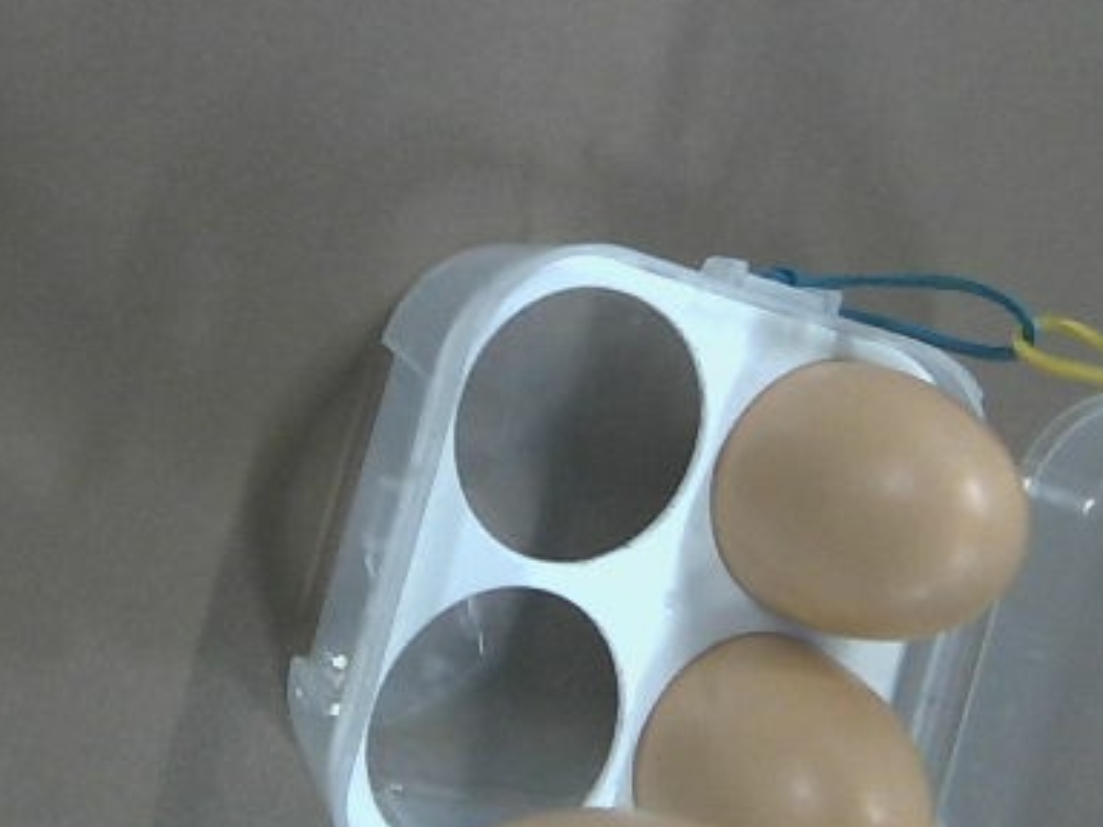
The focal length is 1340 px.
1. Tell me the width of the egg seen at (866, 501) in the real world. Tell me briefly.
The egg seen at (866, 501): about 0.047 m.
2. please estimate depth for the egg seen at (866, 501)
Tell me briefly.
It's 0.202 m away.
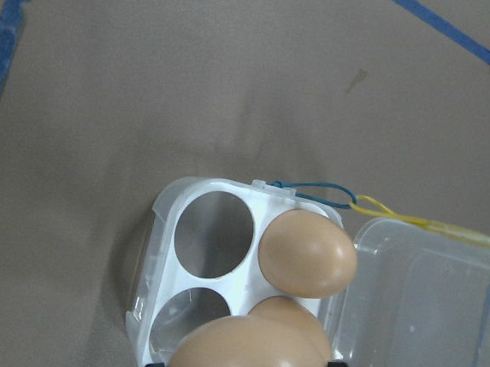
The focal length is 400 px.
3. please estimate depth for the egg seen at (307, 254)
Tell me briefly.
It's 0.190 m away.
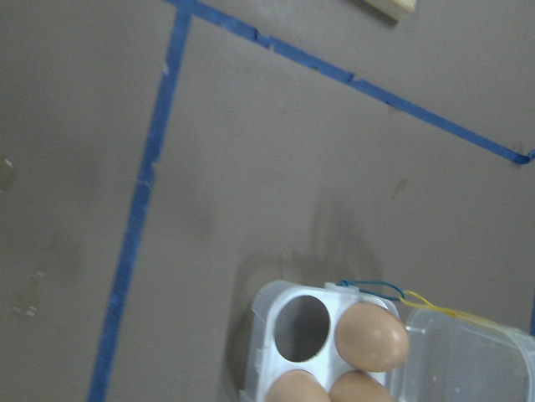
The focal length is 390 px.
4. please estimate depth for the egg seen at (372, 337)
Tell me briefly.
It's 0.238 m away.
